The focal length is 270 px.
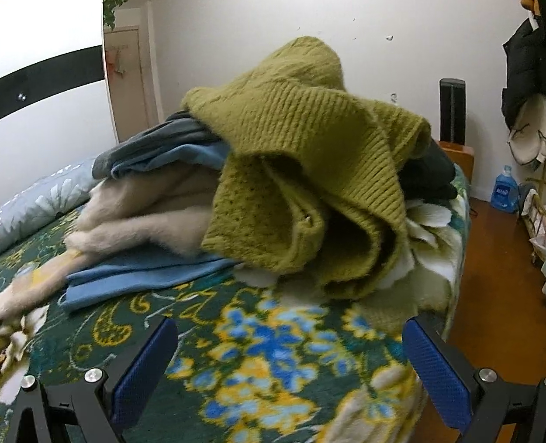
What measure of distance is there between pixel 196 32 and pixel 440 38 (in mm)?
2340

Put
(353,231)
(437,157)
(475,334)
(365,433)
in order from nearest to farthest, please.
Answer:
(365,433)
(353,231)
(437,157)
(475,334)

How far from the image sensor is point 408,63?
1.300 meters

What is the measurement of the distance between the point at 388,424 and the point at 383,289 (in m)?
0.107

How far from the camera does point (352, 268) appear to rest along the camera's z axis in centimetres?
17.2

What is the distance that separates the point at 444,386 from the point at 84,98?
213.8 cm

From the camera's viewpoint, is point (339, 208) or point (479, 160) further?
point (479, 160)

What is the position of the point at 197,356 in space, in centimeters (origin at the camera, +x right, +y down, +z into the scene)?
(-4.9, 8.5, 15.1)

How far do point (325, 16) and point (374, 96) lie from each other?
0.721 meters

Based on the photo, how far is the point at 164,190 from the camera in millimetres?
267

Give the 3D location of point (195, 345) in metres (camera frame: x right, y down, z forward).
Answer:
(-0.053, 0.082, 0.159)

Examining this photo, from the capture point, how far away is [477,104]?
1.127 meters

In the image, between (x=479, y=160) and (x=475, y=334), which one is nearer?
(x=475, y=334)

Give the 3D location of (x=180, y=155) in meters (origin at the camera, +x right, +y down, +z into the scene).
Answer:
(-0.092, -0.066, 0.250)

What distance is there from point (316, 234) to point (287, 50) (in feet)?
0.731

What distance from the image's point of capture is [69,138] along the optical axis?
1.375 meters

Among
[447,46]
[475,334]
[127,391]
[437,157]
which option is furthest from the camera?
[447,46]

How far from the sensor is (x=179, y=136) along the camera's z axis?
0.255m

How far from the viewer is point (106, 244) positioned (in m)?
0.241

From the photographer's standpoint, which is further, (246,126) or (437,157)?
(437,157)

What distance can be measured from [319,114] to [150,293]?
0.201 metres

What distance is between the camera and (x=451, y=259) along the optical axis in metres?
0.214

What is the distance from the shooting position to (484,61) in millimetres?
976
